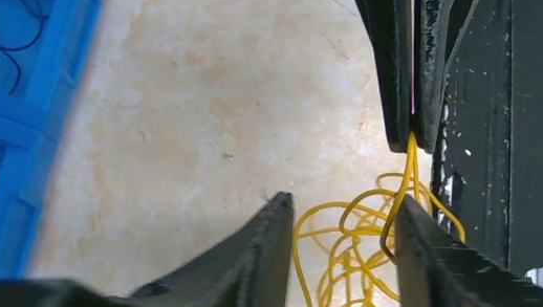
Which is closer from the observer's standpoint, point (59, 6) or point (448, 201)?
point (59, 6)

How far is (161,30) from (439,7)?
0.309m

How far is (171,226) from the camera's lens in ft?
1.117

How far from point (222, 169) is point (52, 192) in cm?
11.6

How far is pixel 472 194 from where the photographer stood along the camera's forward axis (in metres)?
0.360

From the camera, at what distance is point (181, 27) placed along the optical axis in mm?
380

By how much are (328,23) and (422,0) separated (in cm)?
29.8

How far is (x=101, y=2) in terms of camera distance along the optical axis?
35.3cm

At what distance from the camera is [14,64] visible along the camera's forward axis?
14.09 inches

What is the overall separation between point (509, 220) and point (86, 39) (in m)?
0.355

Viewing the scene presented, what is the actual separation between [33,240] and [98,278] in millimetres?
47

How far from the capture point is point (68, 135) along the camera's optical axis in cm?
35.2

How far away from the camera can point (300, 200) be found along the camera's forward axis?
351 mm

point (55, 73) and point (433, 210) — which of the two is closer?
point (55, 73)

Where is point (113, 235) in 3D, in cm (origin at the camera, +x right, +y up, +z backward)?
(-10.8, -5.7, -33.7)

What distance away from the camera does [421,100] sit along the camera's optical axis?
11.5 centimetres

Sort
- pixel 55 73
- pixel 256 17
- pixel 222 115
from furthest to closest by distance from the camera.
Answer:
pixel 256 17 → pixel 222 115 → pixel 55 73

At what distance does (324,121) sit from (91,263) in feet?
0.647

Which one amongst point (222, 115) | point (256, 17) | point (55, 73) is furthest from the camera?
point (256, 17)

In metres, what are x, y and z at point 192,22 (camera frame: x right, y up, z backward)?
(-0.063, 0.107, -0.382)

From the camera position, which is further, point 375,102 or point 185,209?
point 375,102

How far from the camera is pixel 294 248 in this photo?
0.341 meters

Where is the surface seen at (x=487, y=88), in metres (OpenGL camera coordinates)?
(0.196, 0.059, -0.385)
